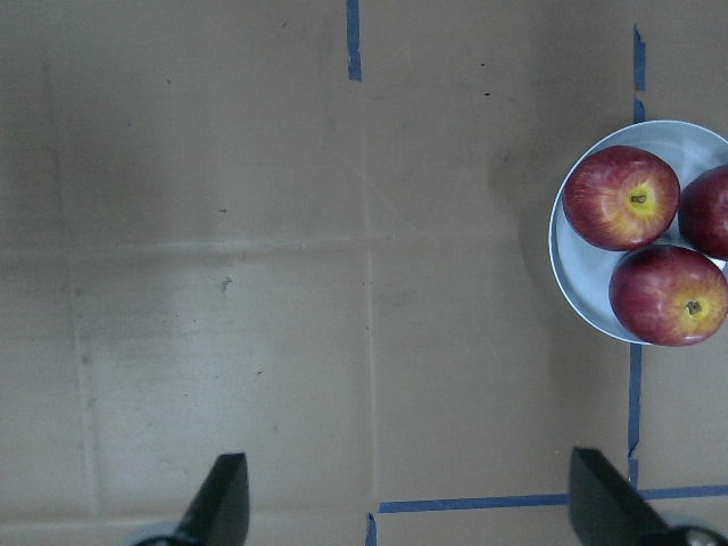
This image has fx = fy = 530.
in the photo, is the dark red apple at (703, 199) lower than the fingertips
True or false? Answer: false
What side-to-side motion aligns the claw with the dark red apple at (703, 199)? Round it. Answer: right 10 in
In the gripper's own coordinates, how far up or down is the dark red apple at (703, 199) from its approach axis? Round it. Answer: up 4 in
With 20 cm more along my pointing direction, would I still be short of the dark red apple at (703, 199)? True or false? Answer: true
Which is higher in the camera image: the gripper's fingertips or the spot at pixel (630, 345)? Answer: the spot at pixel (630, 345)
